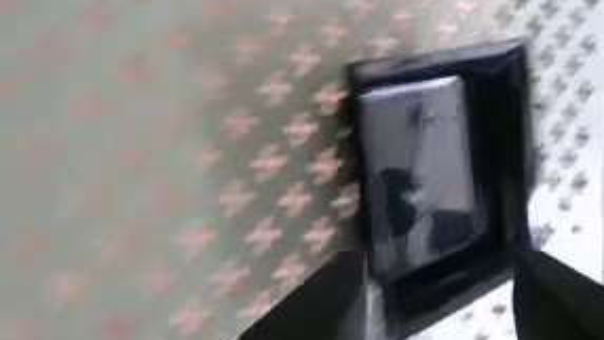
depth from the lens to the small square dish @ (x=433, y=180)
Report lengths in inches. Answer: 6.6
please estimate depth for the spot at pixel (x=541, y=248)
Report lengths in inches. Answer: 8.6
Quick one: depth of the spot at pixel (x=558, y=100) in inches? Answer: 8.7
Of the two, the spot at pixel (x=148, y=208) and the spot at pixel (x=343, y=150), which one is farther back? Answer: spot at pixel (x=343, y=150)
